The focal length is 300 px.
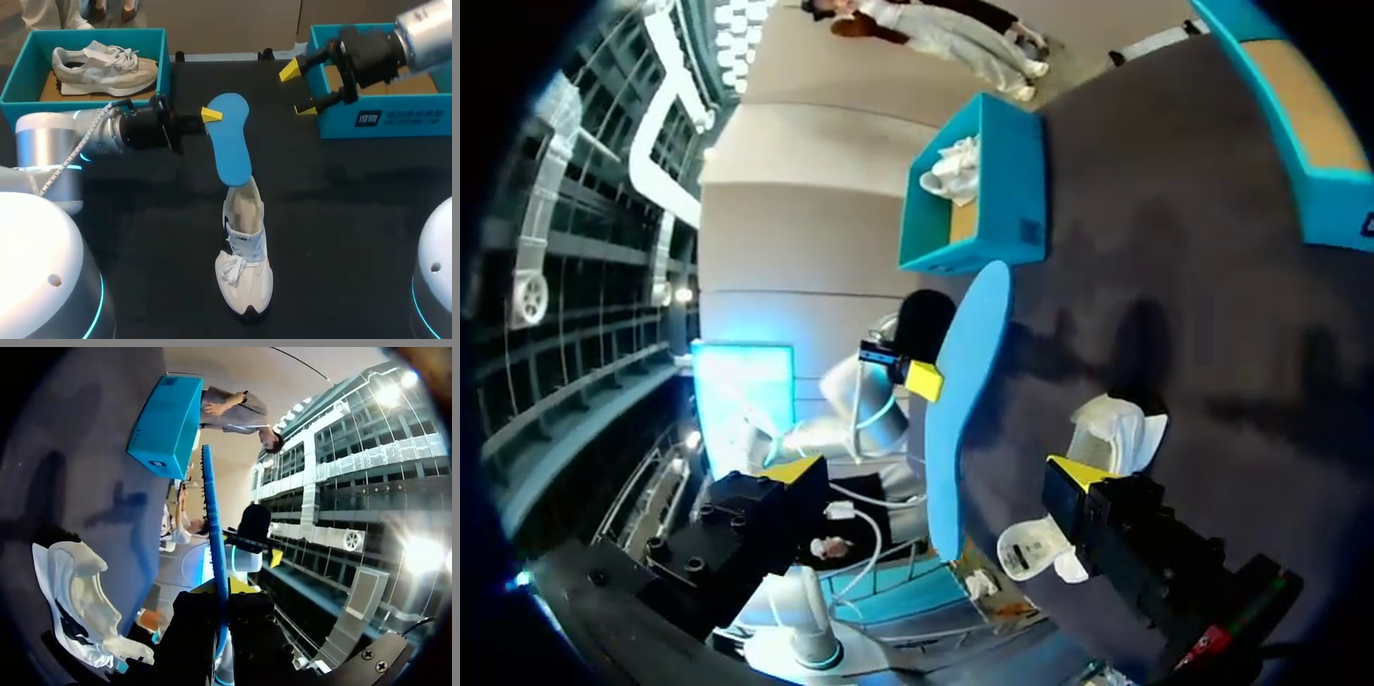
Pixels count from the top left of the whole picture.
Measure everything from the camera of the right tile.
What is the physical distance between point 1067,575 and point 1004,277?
403 millimetres

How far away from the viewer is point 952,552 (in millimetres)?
201

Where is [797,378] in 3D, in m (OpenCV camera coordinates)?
(-0.977, 0.184, 1.950)

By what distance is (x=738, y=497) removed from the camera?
0.210ft

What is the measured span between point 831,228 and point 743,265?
1.969 feet

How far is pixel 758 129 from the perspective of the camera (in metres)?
1.216

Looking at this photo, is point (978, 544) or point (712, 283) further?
point (712, 283)

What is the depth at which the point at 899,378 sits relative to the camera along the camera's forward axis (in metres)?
0.331

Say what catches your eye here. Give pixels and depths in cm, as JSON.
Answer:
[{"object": "insole", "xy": [960, 386], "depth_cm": 21.1}]

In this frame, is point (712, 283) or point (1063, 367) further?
point (712, 283)

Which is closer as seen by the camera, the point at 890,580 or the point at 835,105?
the point at 835,105

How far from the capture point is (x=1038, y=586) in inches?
16.42

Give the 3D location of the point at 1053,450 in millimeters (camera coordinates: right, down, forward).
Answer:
(188, 159, 441)

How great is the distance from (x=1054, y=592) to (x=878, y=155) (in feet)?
6.868

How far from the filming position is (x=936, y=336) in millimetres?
339

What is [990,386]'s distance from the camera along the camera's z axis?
2.001ft

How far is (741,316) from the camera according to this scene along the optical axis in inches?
65.14

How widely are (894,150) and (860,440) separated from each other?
5.964 ft
